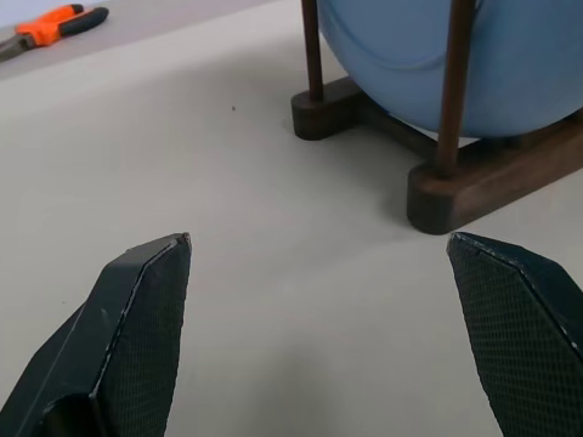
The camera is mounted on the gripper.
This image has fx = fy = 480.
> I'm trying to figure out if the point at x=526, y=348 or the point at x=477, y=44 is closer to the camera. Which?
The point at x=526, y=348
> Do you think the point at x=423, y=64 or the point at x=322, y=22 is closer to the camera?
The point at x=423, y=64
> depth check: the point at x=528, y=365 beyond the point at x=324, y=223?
No
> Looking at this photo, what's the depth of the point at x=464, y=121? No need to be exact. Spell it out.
Eighteen centimetres
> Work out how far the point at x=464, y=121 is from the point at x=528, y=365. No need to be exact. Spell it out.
Thirteen centimetres
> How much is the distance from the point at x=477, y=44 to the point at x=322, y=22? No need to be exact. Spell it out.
Ten centimetres
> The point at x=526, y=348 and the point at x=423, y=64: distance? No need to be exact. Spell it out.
Thirteen centimetres
